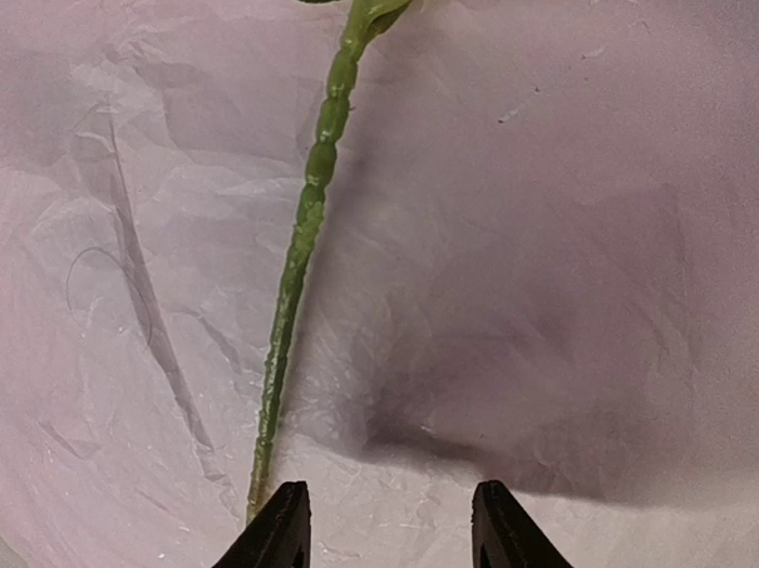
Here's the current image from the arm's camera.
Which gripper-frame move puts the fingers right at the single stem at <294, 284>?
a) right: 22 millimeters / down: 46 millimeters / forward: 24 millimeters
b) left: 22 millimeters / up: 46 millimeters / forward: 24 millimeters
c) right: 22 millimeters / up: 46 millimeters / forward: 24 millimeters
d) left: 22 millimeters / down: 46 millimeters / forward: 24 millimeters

b) left: 22 millimeters / up: 46 millimeters / forward: 24 millimeters

